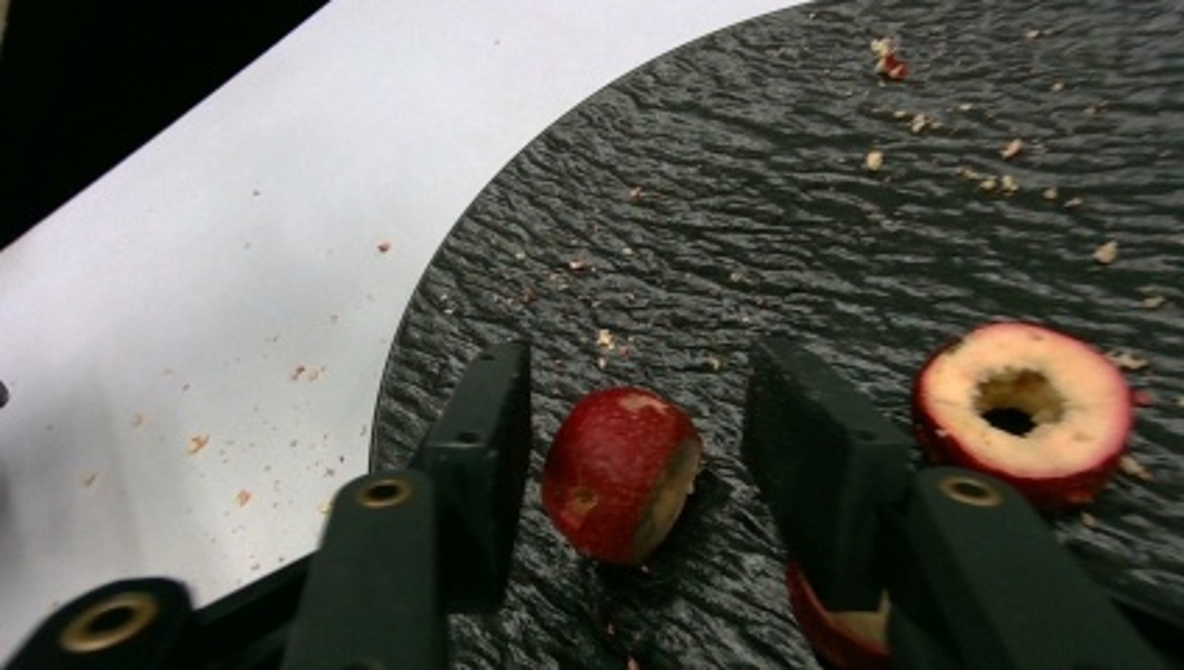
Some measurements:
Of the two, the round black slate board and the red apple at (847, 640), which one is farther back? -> round black slate board
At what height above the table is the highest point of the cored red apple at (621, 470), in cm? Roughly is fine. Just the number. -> 4
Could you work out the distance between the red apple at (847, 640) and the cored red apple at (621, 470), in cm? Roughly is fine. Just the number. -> 4
